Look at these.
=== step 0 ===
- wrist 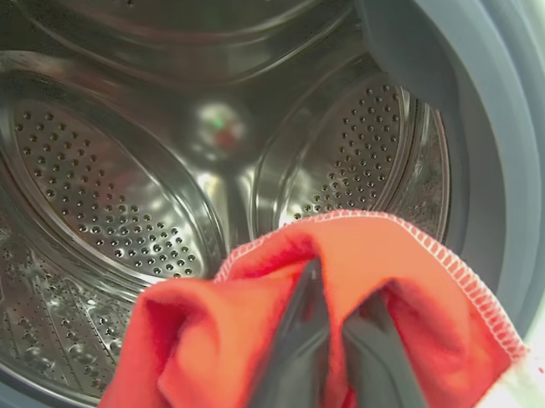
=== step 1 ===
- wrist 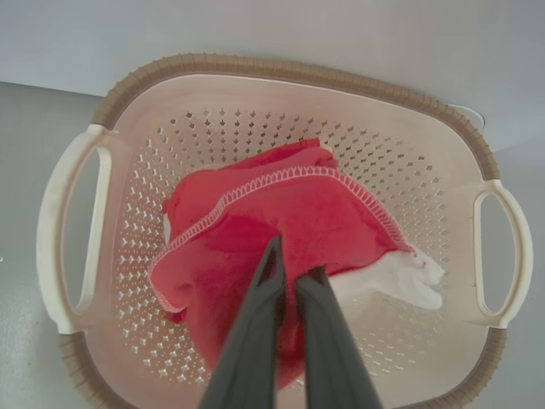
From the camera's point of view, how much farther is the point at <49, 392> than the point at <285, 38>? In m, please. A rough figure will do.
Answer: Looks like 0.07 meters.
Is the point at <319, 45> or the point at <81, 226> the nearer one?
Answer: The point at <319, 45>, by the look of it.
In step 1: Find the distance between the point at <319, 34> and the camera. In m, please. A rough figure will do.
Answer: Somewhere near 0.20 meters.
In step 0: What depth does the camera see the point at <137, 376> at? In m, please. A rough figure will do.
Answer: Roughly 0.10 meters from the viewpoint.
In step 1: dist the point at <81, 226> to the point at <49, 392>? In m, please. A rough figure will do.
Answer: Somewhere around 0.18 meters.
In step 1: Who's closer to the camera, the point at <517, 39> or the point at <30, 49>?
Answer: The point at <517, 39>, by the look of it.
